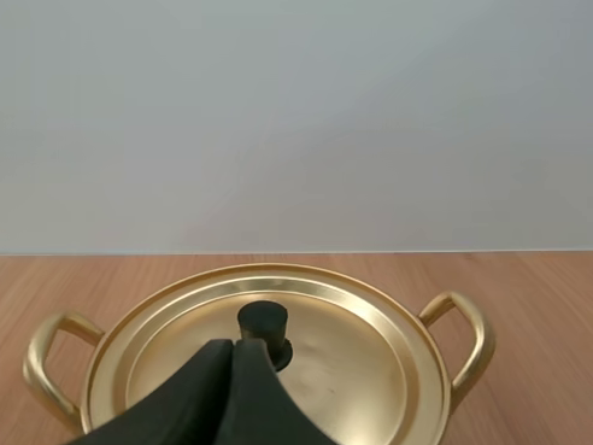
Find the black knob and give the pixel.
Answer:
(263,320)

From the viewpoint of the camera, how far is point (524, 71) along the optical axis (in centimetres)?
37.5

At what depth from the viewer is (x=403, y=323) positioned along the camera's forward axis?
0.25 metres

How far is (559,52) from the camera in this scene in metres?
0.37

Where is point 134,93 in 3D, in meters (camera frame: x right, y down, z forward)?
(-0.124, -0.099, 0.359)

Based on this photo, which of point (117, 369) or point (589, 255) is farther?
point (589, 255)

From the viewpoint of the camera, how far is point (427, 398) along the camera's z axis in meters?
0.20

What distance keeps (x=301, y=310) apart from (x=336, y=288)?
0.03 metres

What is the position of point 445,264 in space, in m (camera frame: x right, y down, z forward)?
(0.135, 0.039, 0.428)

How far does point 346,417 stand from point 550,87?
1.064 feet

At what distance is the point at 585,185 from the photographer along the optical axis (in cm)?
42.8

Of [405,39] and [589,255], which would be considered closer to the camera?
[405,39]

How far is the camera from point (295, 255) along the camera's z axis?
435 millimetres

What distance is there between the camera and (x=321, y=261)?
0.43 meters

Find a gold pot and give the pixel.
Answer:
[476,343]

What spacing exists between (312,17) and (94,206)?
0.24 metres

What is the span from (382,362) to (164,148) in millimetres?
251

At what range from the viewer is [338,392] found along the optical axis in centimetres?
20.7

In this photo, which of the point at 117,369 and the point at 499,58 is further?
the point at 499,58
